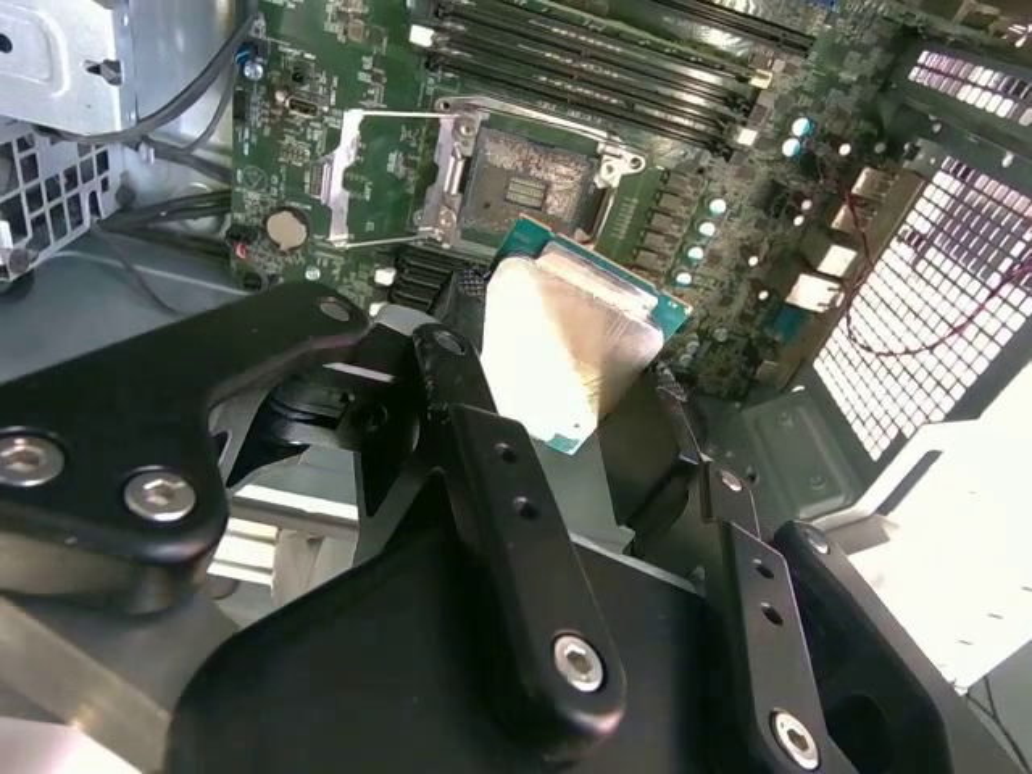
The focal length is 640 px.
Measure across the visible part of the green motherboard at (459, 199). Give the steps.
Physical size ≈ 30.1 cm
Endpoints: (233, 199), (840, 199)
Size in the image = 840 - 233 = 607 px
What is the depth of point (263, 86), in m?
0.291
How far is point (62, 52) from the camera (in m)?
0.210
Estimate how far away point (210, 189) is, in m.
0.337
